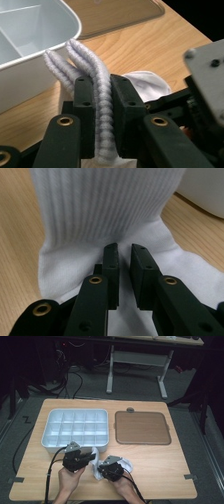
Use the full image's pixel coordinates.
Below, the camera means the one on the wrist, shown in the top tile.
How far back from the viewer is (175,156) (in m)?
0.061

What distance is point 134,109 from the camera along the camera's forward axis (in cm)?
8.4

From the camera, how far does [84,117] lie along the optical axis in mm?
81

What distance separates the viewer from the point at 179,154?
0.062 meters

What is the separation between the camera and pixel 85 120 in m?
0.082

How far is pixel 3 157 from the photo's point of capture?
0.189 feet

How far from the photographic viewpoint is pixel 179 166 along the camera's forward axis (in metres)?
0.058

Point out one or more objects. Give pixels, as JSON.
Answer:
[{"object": "cuff", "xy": [95, 89]}]
